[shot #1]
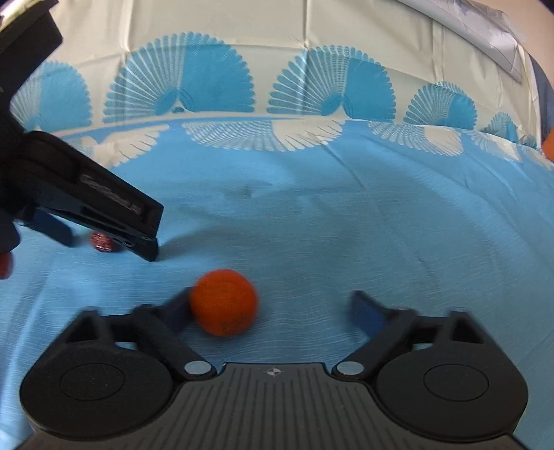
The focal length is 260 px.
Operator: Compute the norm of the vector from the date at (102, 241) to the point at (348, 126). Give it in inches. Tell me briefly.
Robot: About 15.9 inches.
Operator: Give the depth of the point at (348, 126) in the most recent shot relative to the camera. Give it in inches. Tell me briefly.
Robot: Approximately 16.2 inches.
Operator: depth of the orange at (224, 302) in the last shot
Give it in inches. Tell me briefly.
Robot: Somewhere near 4.4 inches.
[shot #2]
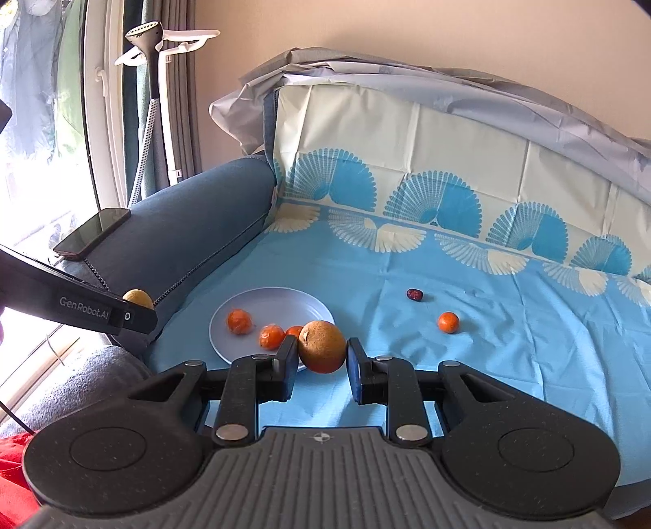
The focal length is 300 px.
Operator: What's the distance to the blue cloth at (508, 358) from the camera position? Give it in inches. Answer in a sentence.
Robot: I'd estimate 16.9 inches.
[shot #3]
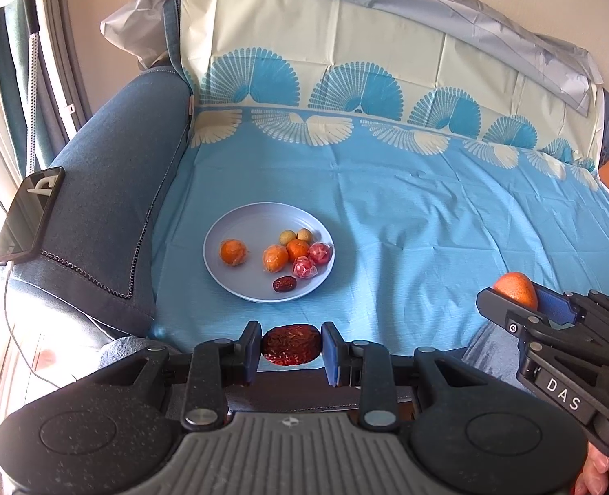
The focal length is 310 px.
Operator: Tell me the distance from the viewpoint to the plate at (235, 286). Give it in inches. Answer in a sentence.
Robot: It's roughly 16.2 inches from the lens.
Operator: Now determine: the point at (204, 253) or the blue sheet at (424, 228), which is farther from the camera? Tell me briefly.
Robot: Farther: the blue sheet at (424, 228)
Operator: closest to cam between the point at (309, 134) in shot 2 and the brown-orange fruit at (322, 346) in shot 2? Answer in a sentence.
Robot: The brown-orange fruit at (322, 346) in shot 2 is closer to the camera.
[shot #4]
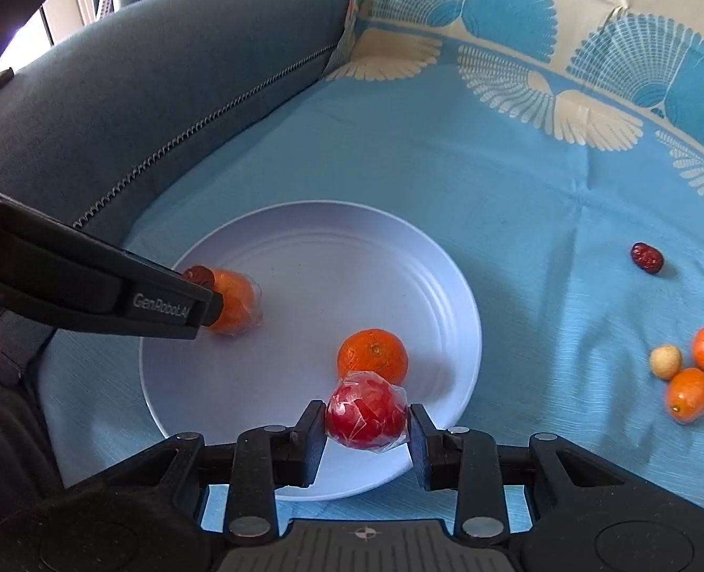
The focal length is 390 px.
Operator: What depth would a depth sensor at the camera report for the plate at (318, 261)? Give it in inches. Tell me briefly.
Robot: Looks like 10.3 inches.
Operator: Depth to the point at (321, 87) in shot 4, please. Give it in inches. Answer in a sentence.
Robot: It's about 17.3 inches away.
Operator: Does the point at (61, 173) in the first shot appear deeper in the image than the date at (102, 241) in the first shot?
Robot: No.
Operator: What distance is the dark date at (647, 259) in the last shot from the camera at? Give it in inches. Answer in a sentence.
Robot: The dark date at (647, 259) in the last shot sits about 10.2 inches away.
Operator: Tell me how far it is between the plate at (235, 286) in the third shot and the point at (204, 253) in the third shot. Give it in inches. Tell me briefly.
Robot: Close to 2.7 inches.
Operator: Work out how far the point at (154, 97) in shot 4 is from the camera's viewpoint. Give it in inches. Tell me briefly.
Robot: Roughly 11.0 inches.
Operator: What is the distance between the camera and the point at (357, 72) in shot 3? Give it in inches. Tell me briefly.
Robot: Somewhere near 27.7 inches.
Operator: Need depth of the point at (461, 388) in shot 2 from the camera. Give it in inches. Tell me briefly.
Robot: Maybe 3.0 inches.
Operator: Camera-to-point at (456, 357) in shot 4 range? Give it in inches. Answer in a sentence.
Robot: It's about 8.2 inches away.
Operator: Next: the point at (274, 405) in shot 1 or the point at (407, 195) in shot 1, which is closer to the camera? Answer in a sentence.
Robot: I'd say the point at (274, 405) in shot 1.
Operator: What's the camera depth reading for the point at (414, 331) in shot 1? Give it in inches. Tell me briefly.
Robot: 3.0 inches.
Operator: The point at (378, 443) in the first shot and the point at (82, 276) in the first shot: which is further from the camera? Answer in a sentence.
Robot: The point at (82, 276) in the first shot lies farther out.
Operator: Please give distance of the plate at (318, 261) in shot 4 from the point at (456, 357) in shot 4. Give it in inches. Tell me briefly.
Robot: Best guess: 4.3 inches.
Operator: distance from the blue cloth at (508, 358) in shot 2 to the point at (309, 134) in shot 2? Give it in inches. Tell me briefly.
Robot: Looks like 28.4 inches.
